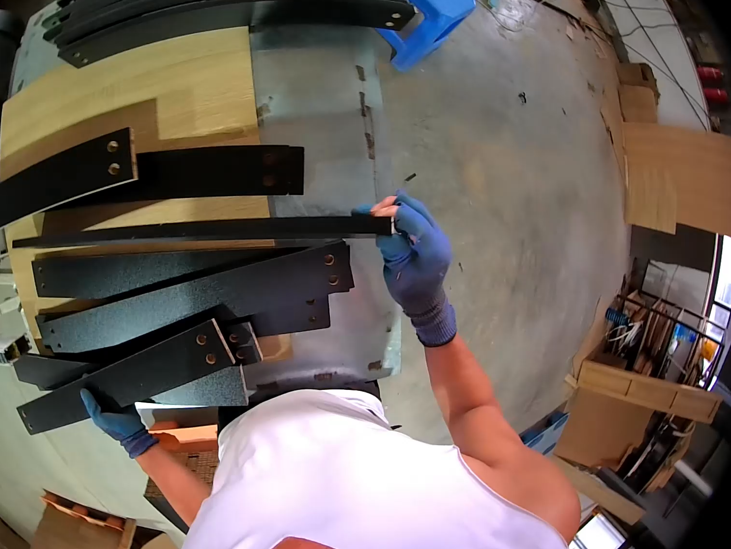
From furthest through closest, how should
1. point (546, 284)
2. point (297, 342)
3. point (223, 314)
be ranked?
point (546, 284) > point (297, 342) > point (223, 314)

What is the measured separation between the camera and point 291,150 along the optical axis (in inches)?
15.96

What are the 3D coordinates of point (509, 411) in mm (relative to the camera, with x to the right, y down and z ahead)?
(1360, 1238, 2288)

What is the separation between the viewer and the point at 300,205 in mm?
464

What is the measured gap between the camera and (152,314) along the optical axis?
0.374 m

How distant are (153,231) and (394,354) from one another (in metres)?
0.502

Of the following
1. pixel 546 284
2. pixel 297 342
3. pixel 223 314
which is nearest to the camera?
pixel 223 314

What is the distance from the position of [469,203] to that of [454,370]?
1.337m

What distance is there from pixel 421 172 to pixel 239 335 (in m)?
1.213

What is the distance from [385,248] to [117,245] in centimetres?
43.0

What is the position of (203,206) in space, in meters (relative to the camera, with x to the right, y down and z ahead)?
(-0.244, -0.103, 0.395)

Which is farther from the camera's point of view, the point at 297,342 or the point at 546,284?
the point at 546,284

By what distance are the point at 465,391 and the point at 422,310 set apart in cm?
13.9

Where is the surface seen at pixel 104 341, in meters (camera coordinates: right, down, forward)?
(-0.434, 0.123, 0.349)

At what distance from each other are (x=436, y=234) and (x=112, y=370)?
512 mm

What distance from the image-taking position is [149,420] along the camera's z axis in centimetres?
117.9

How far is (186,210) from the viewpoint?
38.6 cm

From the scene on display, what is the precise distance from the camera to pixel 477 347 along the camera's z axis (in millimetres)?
1811

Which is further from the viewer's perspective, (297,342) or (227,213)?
(297,342)

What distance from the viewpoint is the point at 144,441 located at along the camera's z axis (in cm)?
32.7

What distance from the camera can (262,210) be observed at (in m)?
0.433

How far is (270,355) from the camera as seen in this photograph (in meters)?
0.497
